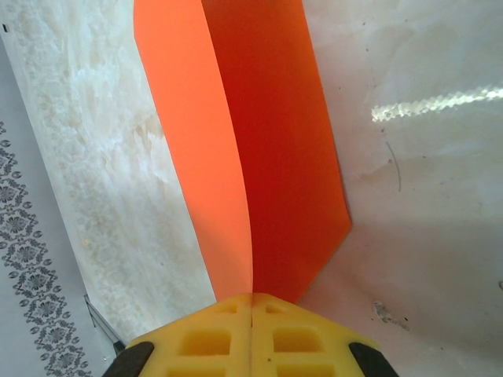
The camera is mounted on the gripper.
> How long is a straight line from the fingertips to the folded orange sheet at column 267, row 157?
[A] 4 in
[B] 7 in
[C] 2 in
C
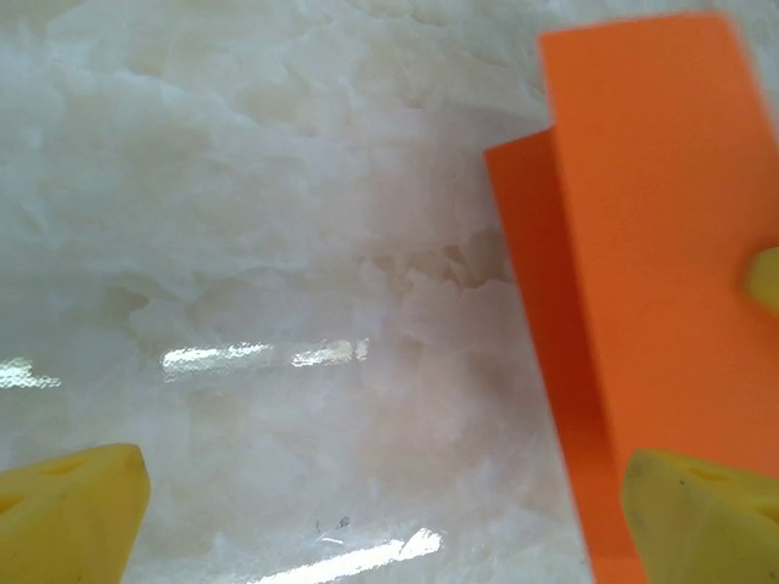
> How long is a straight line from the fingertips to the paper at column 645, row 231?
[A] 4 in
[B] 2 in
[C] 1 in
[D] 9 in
A
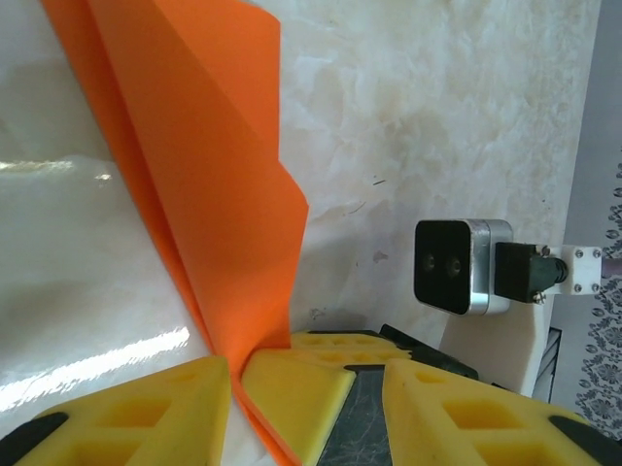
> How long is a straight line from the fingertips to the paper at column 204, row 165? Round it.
3 in
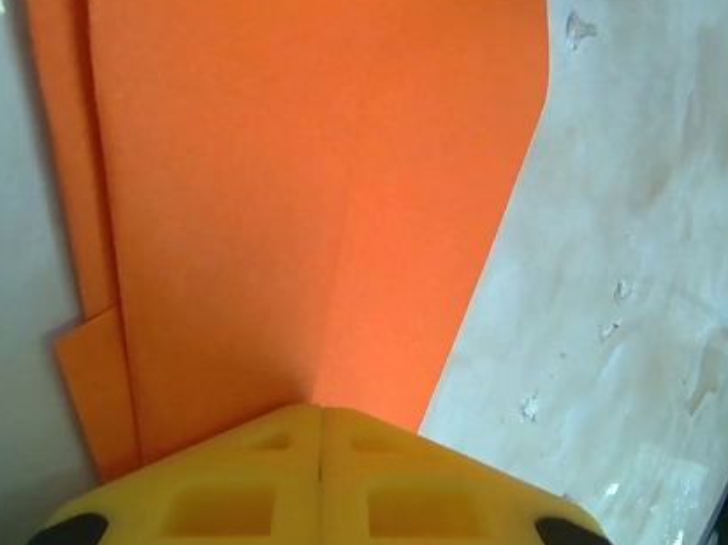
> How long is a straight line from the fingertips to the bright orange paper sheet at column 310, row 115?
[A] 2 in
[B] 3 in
A
